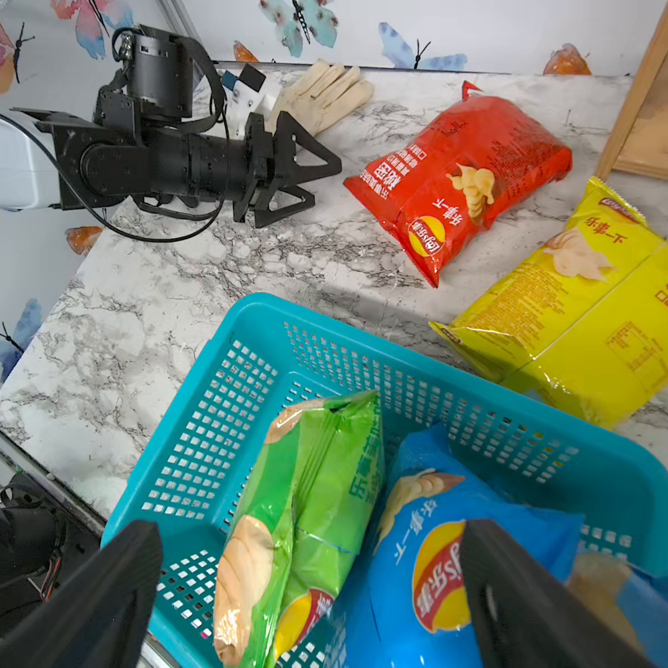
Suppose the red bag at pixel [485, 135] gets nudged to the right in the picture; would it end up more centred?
no
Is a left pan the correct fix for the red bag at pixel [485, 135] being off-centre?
no
